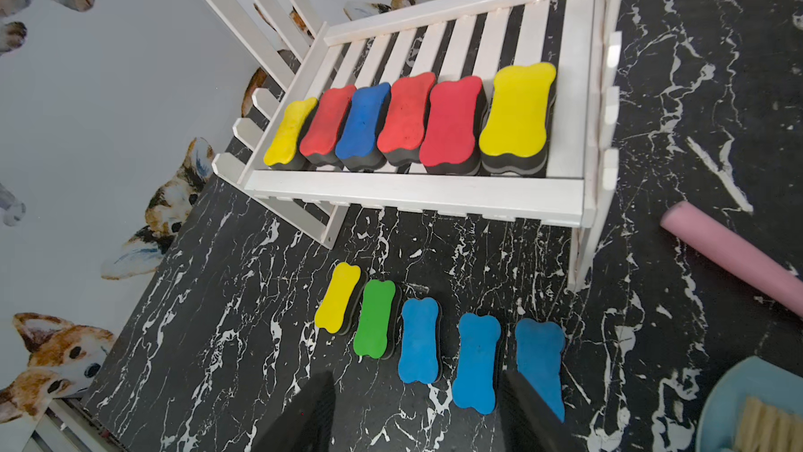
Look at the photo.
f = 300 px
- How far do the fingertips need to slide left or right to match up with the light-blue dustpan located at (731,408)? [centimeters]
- Laterally, the light-blue dustpan located at (731,408) lies away from the gripper tips by 20.3 cm to the right.
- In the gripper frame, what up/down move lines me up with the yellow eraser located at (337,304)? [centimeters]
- The gripper's vertical error to the yellow eraser located at (337,304), expressed in its own frame, is 14.3 cm down.
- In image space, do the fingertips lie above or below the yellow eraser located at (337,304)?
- The fingertips appear below the yellow eraser located at (337,304) in the photo.
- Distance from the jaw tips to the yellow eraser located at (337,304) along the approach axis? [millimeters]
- The approach-axis offset between the TCP and the yellow eraser located at (337,304) is 196 mm.
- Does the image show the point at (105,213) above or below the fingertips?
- The point at (105,213) appears above the fingertips in the image.
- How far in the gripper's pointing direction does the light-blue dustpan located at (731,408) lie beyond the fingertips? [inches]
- Only counting the approach direction, the light-blue dustpan located at (731,408) is forward of the fingertip plane by 2.6 in.
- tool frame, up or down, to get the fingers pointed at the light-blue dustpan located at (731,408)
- In gripper coordinates, pointing straight at the light-blue dustpan located at (731,408) requires the gripper to move down.
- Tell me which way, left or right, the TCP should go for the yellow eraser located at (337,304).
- Compared with the jaws, the yellow eraser located at (337,304) is off to the left.
